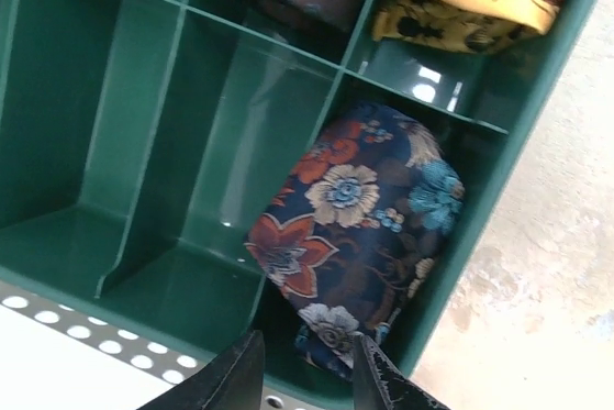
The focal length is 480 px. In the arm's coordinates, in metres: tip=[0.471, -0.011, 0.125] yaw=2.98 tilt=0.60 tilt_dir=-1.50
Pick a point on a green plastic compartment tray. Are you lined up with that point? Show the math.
Green plastic compartment tray: at (90, 129)
Going straight down, the gripper lands at: (313, 332)
Offset right in the picture: about -0.131 m
Offset up in the picture: about 0.067 m
Picture right, in the arm's axes = (cos(yaw), sin(yaw)) = (cos(2.98), sin(2.98)) = (-0.987, 0.161)
Picture up, in the arm's axes = (-sin(yaw), cos(yaw)) = (-0.161, -0.987)
Move = offset right * picture right + offset up * picture up = -0.131 * (-0.987, 0.161) + 0.067 * (-0.161, -0.987) = (0.119, -0.087) m
Goal = tip + move = (0.471, -0.011) + (0.119, -0.087) = (0.590, -0.098) m
Length of the move = sqrt(0.119^2 + (-0.087)^2) = 0.147 m
Lined up (within 0.02 m)? 0.147 >= 0.02, so no
